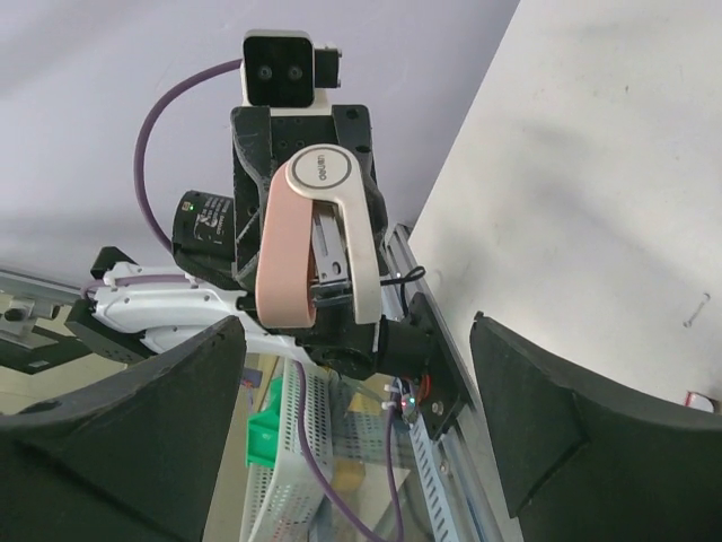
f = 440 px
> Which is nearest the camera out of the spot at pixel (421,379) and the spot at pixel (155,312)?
For the spot at pixel (421,379) versus the spot at pixel (155,312), closer to the camera is the spot at pixel (155,312).
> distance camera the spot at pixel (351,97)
The camera is separated from the spot at pixel (351,97) by 67.1 centimetres.
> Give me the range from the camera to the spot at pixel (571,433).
The spot at pixel (571,433) appears at a camera distance of 8.0 centimetres.
